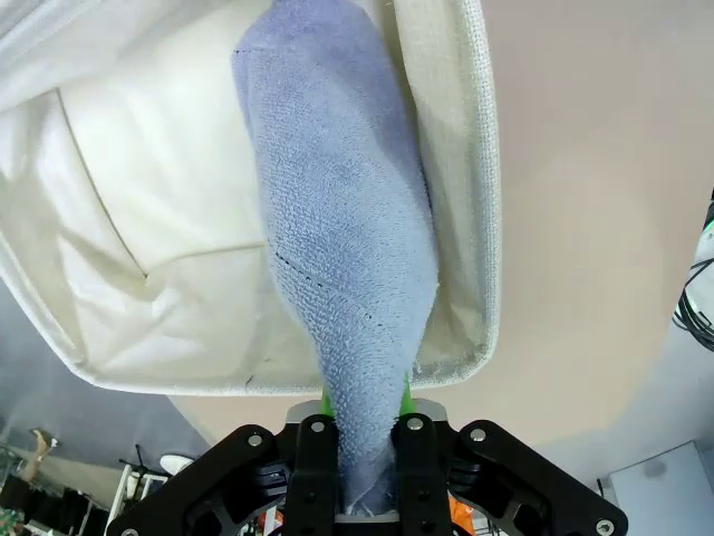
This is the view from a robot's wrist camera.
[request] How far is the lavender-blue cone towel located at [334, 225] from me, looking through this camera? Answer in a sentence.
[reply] From where the picture was taken, the lavender-blue cone towel located at [334, 225] is about 13.0 centimetres away.
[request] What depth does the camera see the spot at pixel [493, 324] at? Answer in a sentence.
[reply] The depth of the spot at pixel [493, 324] is 16.9 centimetres.
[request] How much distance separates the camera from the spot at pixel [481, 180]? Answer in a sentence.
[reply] The spot at pixel [481, 180] lies at roughly 13.3 centimetres from the camera.
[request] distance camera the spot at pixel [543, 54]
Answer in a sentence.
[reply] In this image, the depth of the spot at pixel [543, 54] is roughly 21.6 centimetres.
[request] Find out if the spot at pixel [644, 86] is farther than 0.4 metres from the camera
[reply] No.
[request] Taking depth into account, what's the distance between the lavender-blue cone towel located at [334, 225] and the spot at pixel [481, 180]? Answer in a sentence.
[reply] The distance separating the lavender-blue cone towel located at [334, 225] and the spot at pixel [481, 180] is roughly 5.3 centimetres.
